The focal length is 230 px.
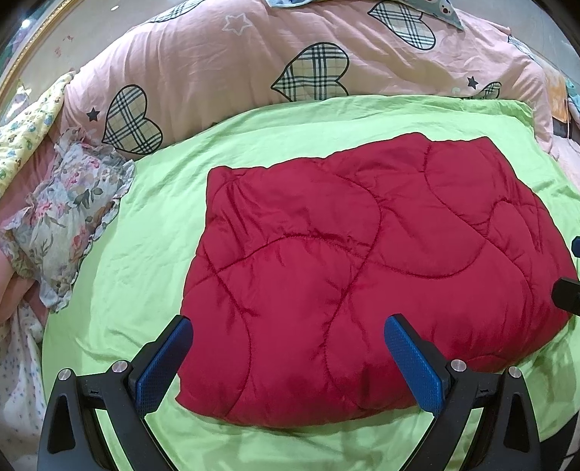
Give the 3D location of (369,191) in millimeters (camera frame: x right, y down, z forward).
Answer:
(86, -49, 245)

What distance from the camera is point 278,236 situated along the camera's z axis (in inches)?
9.22

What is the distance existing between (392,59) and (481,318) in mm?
597

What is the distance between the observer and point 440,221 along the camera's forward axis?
0.623 ft

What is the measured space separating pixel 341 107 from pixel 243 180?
36.3 cm

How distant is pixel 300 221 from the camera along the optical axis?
23.2 cm

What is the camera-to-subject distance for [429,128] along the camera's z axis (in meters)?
0.434

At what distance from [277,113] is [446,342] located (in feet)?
1.761

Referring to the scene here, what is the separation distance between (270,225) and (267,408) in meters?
0.173

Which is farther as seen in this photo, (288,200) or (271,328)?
(288,200)

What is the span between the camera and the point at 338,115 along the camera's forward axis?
1.638 feet

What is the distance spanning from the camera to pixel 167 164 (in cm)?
48.8

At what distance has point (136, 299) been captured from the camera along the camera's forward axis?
0.320 m

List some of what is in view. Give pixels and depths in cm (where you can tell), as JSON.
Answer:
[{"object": "red quilted padded garment", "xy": [360, 270], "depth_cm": 19.1}, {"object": "yellow flowered quilt", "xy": [15, 149]}, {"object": "floral frilled pillow", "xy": [64, 217]}, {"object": "lime green sheet", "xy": [140, 263], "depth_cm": 36.3}]

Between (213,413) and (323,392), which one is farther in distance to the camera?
(213,413)

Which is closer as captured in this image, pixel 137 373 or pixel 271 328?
pixel 137 373

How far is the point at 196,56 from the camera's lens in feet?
1.243

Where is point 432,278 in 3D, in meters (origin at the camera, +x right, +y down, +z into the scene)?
(0.115, 0.033, 0.164)
